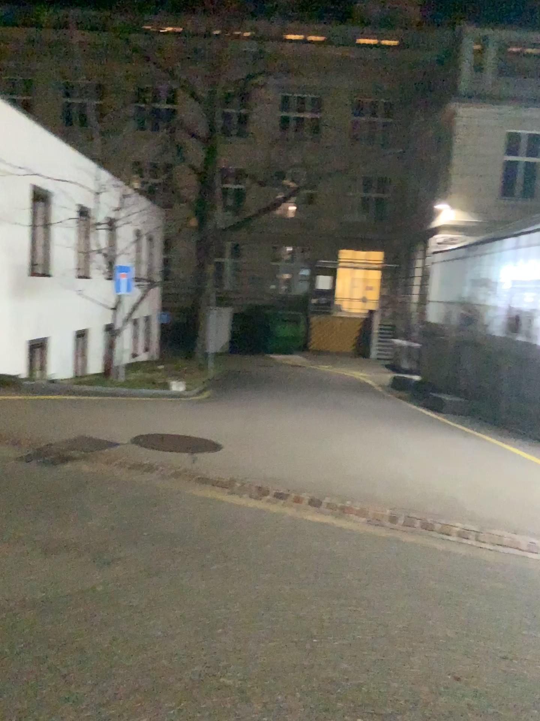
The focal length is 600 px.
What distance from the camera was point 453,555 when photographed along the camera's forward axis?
13.6 ft

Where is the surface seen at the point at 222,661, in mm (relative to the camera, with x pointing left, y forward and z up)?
(211, 2697, -1392)

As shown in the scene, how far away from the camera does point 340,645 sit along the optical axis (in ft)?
9.59

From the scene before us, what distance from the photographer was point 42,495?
4418mm

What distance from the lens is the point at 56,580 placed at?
10.6 ft

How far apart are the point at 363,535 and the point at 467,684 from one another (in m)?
1.67

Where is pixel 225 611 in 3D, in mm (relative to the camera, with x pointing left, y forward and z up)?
(229, 3115, -1345)

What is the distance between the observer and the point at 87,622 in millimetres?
2883

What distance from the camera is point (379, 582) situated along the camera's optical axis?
3.63 metres

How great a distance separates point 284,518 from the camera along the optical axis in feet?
15.0

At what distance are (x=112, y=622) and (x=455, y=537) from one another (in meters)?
2.66

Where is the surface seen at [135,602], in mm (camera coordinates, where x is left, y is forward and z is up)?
(695, 3105, -1297)

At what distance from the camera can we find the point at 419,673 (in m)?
2.77

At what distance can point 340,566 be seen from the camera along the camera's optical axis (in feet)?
12.5
